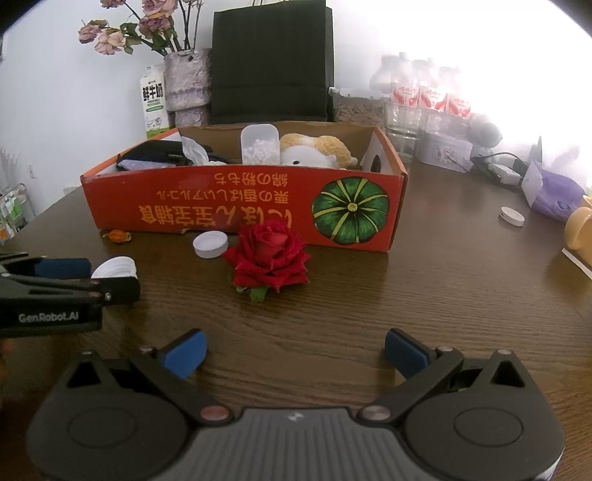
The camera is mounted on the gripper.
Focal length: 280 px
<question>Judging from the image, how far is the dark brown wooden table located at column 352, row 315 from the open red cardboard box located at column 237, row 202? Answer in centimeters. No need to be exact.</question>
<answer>13 centimetres</answer>
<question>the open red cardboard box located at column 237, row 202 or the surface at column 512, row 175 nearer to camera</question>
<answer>the open red cardboard box located at column 237, row 202</answer>
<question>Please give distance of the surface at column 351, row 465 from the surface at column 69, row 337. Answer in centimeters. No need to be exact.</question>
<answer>21 centimetres</answer>
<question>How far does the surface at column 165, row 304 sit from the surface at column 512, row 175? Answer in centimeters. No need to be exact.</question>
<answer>63 centimetres</answer>
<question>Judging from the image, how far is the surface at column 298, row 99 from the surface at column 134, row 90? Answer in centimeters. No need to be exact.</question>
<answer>57 centimetres</answer>
